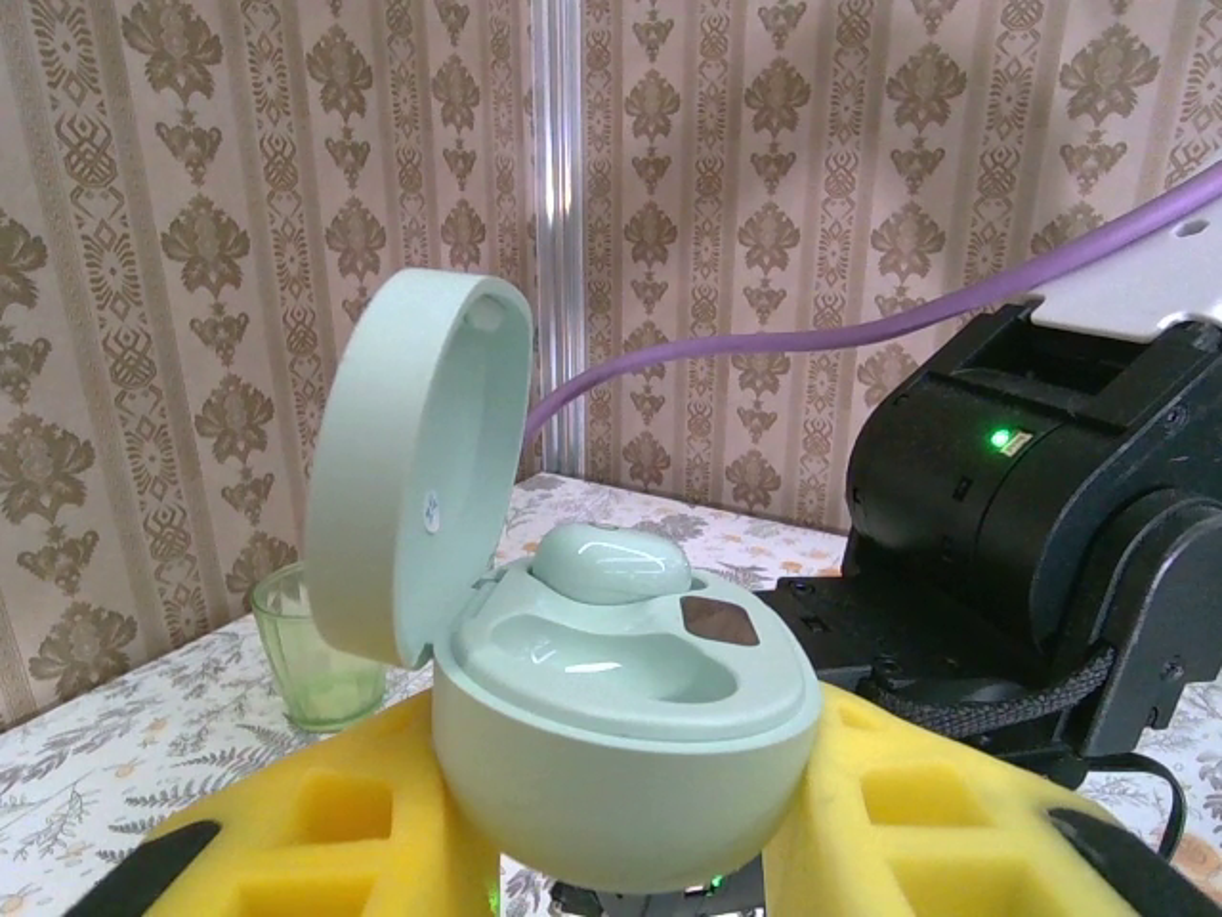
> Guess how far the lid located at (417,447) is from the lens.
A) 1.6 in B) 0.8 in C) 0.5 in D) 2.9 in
D
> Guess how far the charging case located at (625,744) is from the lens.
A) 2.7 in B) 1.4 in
A
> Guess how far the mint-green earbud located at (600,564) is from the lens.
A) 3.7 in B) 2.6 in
A
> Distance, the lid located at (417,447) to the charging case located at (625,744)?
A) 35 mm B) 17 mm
A
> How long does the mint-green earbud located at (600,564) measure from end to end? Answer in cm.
2.1 cm
